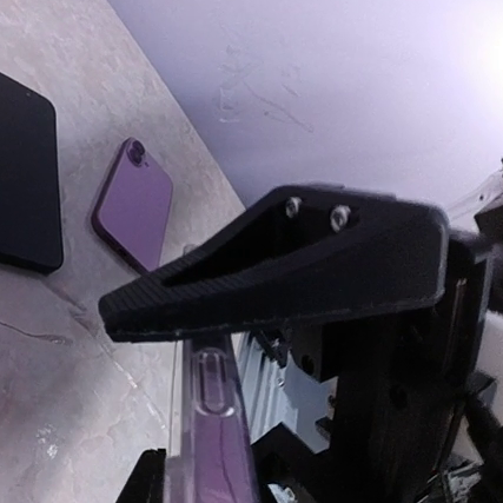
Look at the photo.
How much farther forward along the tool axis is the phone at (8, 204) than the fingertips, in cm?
15.7 cm more.
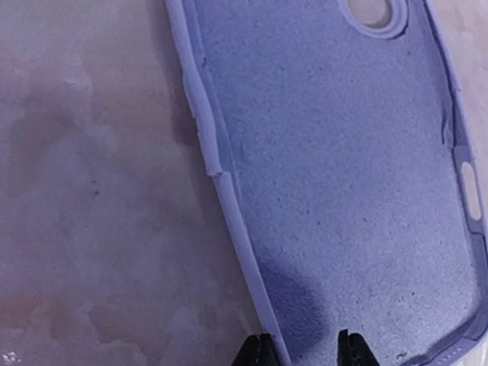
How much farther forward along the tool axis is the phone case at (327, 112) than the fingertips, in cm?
4.1 cm more.
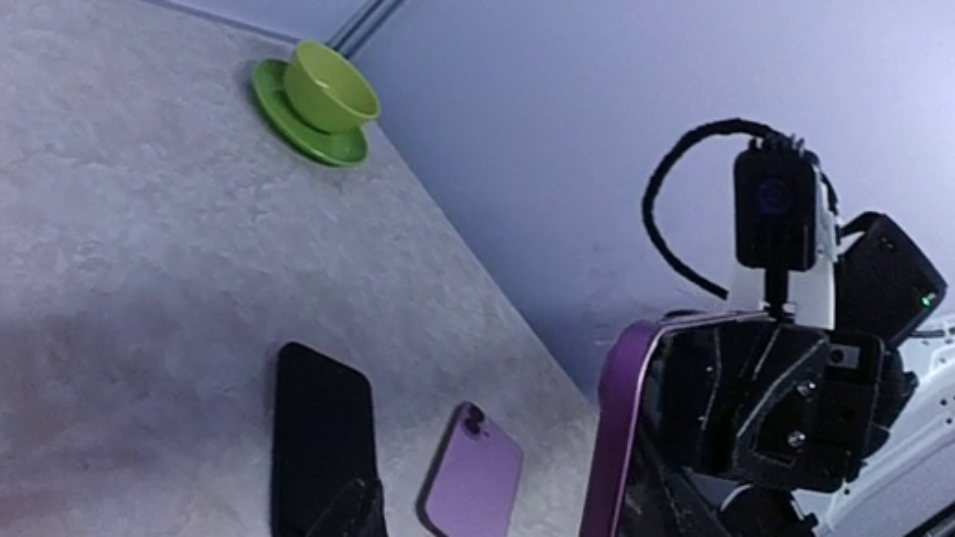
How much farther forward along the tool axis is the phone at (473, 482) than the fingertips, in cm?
23.8 cm more.
